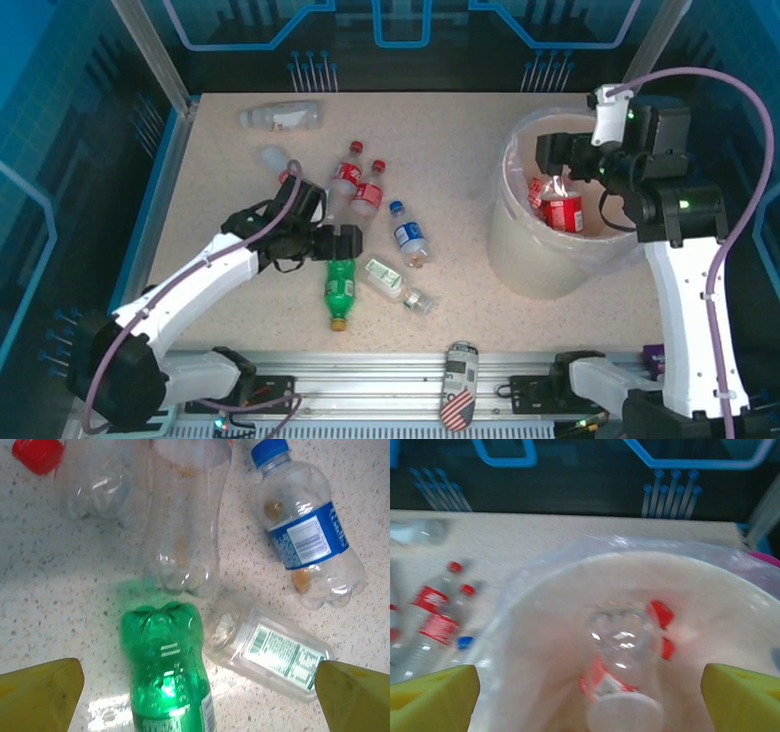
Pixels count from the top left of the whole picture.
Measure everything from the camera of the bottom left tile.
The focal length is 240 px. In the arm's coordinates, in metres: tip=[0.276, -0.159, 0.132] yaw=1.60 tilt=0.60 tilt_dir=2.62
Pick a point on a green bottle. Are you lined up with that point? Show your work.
Green bottle: pixel (167, 671)
Going straight down, the gripper lands at: (164, 638)
Error right in the picture ≈ 0.002 m
Error up in the picture ≈ -0.021 m
Picture right, in the arm's axes = (cos(yaw), sin(yaw)) = (cos(1.60), sin(1.60)) = (-0.029, 1.000)
Picture up, in the arm's axes = (-sin(yaw), cos(yaw)) = (-1.000, -0.029)
Move = error right * picture right + error up * picture up = 0.002 * (-0.029, 1.000) + (-0.021) * (-1.000, -0.029) = (0.021, 0.003) m
New position = tip + move = (0.276, -0.159) + (0.021, 0.003) = (0.297, -0.156) m
Distance to move = sqrt(0.021^2 + 0.003^2) = 0.021 m
Lined up (within 0.02 m)? 0.021 >= 0.02, so no
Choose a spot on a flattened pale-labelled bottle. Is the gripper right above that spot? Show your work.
Flattened pale-labelled bottle: pixel (274, 652)
Going straight down, the gripper lands at: (164, 638)
Error right in the picture ≈ 0.083 m
Error up in the picture ≈ -0.014 m
Picture right, in the arm's axes = (cos(yaw), sin(yaw)) = (cos(1.60), sin(1.60)) = (-0.029, 1.000)
Picture up, in the arm's axes = (-sin(yaw), cos(yaw)) = (-1.000, -0.029)
Move = error right * picture right + error up * picture up = 0.083 * (-0.029, 1.000) + (-0.014) * (-1.000, -0.029) = (0.012, 0.083) m
New position = tip + move = (0.276, -0.159) + (0.012, 0.083) = (0.288, -0.076) m
Distance to move = sqrt(0.012^2 + 0.083^2) = 0.084 m
Lined up (within 0.02 m)? 0.084 >= 0.02, so no
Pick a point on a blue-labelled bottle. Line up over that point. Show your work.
Blue-labelled bottle: pixel (305, 536)
Going straight down, the gripper lands at: (164, 638)
Error right in the picture ≈ 0.116 m
Error up in the picture ≈ 0.077 m
Picture right, in the arm's axes = (cos(yaw), sin(yaw)) = (cos(1.60), sin(1.60)) = (-0.029, 1.000)
Picture up, in the arm's axes = (-sin(yaw), cos(yaw)) = (-1.000, -0.029)
Move = error right * picture right + error up * picture up = 0.116 * (-0.029, 1.000) + 0.077 * (-1.000, -0.029) = (-0.080, 0.114) m
New position = tip + move = (0.276, -0.159) + (-0.080, 0.114) = (0.196, -0.045) m
Distance to move = sqrt((-0.080)^2 + 0.114^2) = 0.139 m
Already lined up (within 0.02 m)? 0.139 >= 0.02, so no
